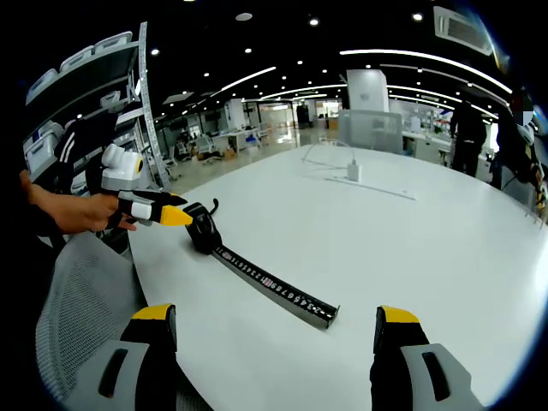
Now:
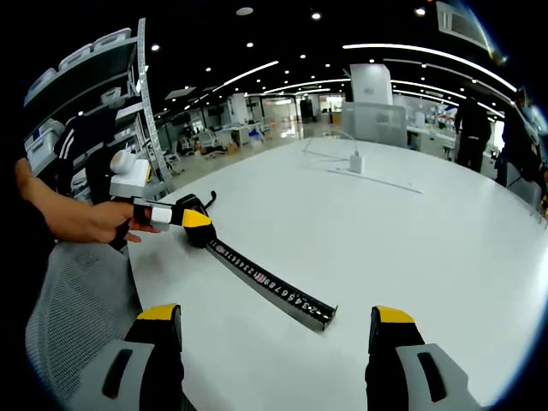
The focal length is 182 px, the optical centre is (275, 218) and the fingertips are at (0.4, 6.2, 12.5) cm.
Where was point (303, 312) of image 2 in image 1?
[308, 312]
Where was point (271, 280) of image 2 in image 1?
[277, 284]
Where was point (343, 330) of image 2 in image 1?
[346, 330]
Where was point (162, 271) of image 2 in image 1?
[168, 275]
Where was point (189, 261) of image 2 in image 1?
[195, 266]
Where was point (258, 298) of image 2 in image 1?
[264, 300]
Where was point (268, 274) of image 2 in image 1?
[275, 279]
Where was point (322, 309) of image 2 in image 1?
[326, 308]
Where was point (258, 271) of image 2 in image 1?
[265, 275]
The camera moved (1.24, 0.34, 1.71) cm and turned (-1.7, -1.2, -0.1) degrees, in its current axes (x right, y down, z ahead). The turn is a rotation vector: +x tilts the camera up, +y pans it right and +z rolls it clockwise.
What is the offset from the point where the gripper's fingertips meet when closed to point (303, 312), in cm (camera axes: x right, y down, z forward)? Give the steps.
In image 1: (308, 312)
Lens distortion: too large to triangulate
Estimated depth ≈ 17.4 cm
Right of the camera ≈ 2.9 cm
Down from the camera ≈ 9.9 cm
Offset = (right, down, depth) − fingertips = (2.9, 9.9, 17.4) − (0.4, 6.2, 12.5) = (2.5, 3.7, 4.9) cm
Would closing now pinch that exact spot? no
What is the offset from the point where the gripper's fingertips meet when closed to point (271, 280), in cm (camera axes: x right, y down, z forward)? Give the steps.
In image 1: (277, 284)
Lens distortion: small
With the camera's turn undone = (277, 284) rotated by (1.7, 1.2, 0.1) degrees = (281, 278)
Shift in x = 281 − 271 = 10 px
Pixels from centre = 281 − 275 = 6 px
Depth = (focal length × move right − pixels from centre × move ahead) / shift = (182 × 1.24 − 6 × 1.71) / 10 = (225.68 − 10.26) / 10 = 215.42 / 10 = 21.5 cm
Right of the camera ≈ -0.6 cm
Down from the camera ≈ 7.6 cm
Offset = (right, down, depth) − fingertips = (-0.6, 7.6, 21.5) − (0.4, 6.2, 12.5) = (-1.0, 1.4, 9.0) cm
Would closing now pinch that exact spot? no
